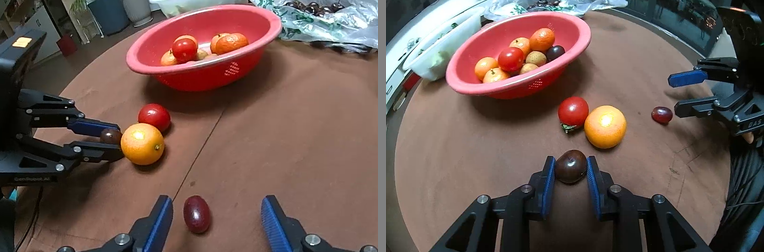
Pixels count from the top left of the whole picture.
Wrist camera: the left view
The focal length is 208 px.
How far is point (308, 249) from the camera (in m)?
0.069
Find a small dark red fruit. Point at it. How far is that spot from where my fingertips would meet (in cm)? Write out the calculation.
Where the fingertips would meet: at (217, 204), depth ≈ 12.9 cm
Small dark red fruit: at (196, 214), depth ≈ 13.7 cm
Ahead = object depth - fingertip depth = 13.7 - 12.9 = 0.8 cm
Right of the fingertips ≈ -1.4 cm
Down from the fingertips ≈ 1.0 cm
Distance = √(ahead² + right² + down²) = √(0.8² + (-1.4)² + 1.0²) = 1.9 cm
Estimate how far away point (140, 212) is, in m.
0.161
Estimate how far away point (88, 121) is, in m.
0.192
